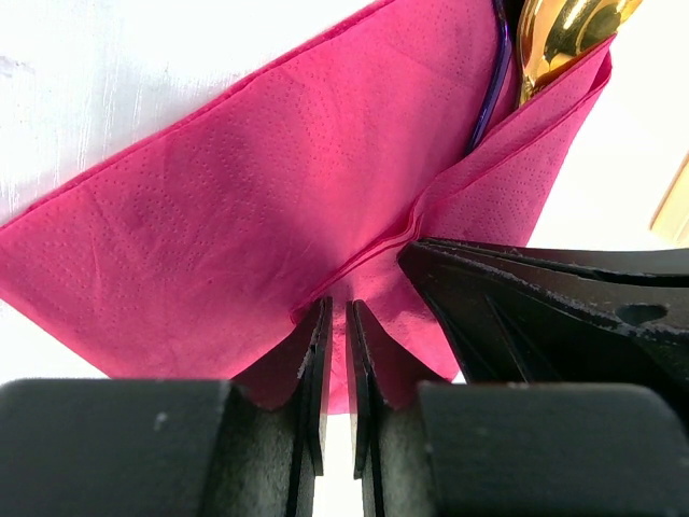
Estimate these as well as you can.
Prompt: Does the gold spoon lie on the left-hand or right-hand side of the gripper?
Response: right

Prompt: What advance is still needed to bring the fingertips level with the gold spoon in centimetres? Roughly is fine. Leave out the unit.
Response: 5

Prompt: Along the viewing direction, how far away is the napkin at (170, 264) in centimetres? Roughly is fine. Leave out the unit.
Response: 11

